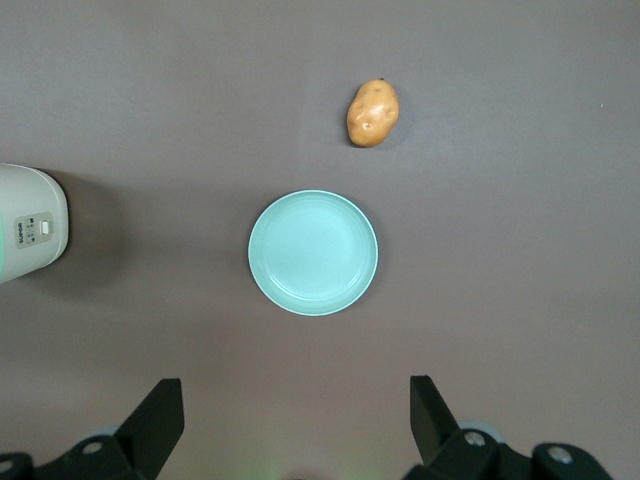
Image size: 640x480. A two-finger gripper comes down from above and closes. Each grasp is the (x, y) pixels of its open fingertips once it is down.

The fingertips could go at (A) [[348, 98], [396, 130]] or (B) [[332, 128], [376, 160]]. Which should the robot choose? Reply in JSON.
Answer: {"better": "A", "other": "slips"}

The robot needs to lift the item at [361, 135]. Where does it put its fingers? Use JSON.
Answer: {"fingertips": [[346, 99], [399, 130]]}

